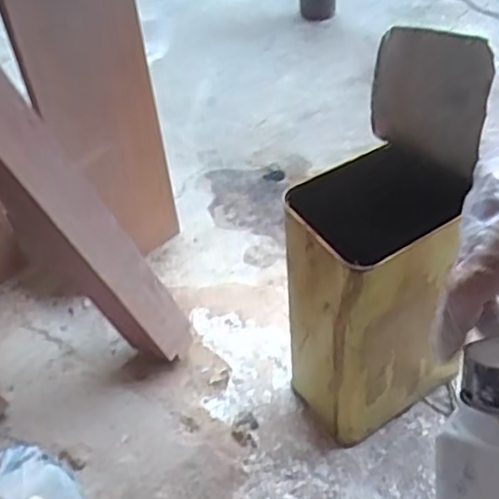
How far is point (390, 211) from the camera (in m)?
0.523
